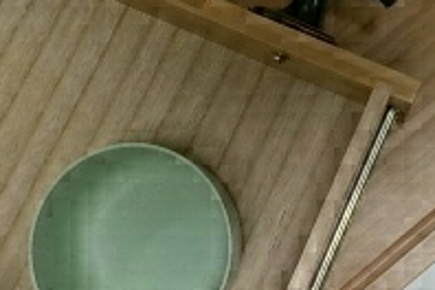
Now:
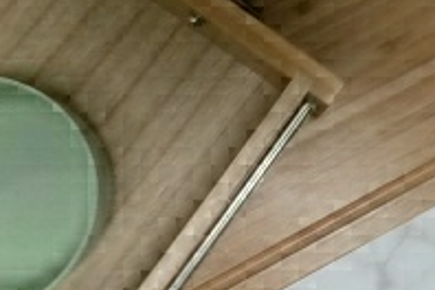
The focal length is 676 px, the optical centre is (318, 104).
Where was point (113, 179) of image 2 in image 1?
[237, 213]
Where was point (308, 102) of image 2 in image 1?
[392, 107]
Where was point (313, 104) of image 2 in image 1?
[396, 109]
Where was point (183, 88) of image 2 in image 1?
[280, 122]
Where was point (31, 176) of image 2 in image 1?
[169, 225]
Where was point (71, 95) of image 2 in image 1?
[189, 147]
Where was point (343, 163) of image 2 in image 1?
out of view
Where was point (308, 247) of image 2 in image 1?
[423, 241]
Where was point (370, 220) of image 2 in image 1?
out of view
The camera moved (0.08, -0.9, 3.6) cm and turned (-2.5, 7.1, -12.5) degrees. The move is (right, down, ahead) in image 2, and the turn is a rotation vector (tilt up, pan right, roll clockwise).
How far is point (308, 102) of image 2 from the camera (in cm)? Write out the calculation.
Same point in image 1: (392, 107)
Lens distortion: small
Without the rotation = (392, 107) rotated by (2.5, -7.1, 12.5) degrees = (309, 85)
Parallax in y = 85 - 102 = -17 px
Pixels from centre = 85 - 104 = -19 px
Depth = (focal length × move down - pixels from centre × move ahead) / parallax = (676 × (-0.9) - (-19) × 3.6) / (-17) = (-608.4 - (-68.4)) / (-17) = -540 / (-17) = 31.8 cm
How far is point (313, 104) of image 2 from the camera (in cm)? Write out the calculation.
Same point in image 1: (396, 109)
Lens distortion: small
Without the rotation = (396, 109) rotated by (2.5, -7.1, 12.5) degrees = (313, 87)
Parallax in y = 87 - 104 = -17 px
Pixels from centre = 87 - 104 = -17 px
Depth = (focal length × move down - pixels from centre × move ahead) / parallax = (676 × (-0.9) - (-17) × 3.6) / (-17) = (-608.4 - (-61.2)) / (-17) = -547.2 / (-17) = 32.2 cm
